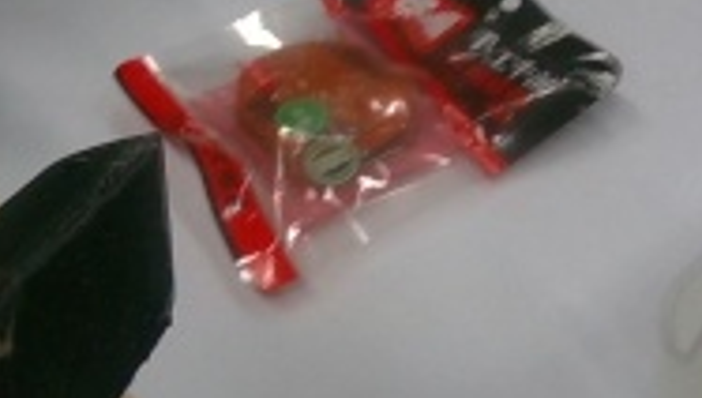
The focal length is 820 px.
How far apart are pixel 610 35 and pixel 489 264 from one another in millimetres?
137

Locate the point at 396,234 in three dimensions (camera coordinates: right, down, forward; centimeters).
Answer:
(1.6, 1.2, 27.5)

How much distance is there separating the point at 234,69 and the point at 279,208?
8.9cm

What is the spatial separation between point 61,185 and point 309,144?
192 mm

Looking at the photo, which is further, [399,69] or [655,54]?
[655,54]

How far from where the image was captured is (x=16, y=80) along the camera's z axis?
333mm

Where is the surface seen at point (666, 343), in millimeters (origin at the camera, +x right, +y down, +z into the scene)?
(73, 34, 186)

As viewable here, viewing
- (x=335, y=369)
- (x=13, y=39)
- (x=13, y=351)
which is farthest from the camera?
(x=13, y=39)

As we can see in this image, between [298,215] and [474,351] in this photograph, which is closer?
[474,351]

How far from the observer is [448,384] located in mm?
239

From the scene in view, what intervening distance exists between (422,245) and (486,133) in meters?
0.05

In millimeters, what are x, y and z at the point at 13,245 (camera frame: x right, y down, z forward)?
(-28, 4, 71)

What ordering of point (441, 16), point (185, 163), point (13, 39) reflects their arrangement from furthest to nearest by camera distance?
point (13, 39), point (441, 16), point (185, 163)

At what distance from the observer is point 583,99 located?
29.0 centimetres

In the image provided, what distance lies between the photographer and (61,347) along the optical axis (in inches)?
2.87

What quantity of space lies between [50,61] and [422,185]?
0.540ft

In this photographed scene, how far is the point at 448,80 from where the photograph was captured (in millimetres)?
304

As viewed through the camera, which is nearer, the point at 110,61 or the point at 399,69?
the point at 399,69

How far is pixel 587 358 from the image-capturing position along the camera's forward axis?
0.24m

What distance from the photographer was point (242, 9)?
0.36 metres

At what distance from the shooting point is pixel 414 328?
25.1 cm

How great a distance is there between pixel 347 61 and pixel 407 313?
0.323ft

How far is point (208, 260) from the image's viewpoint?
27.2 cm
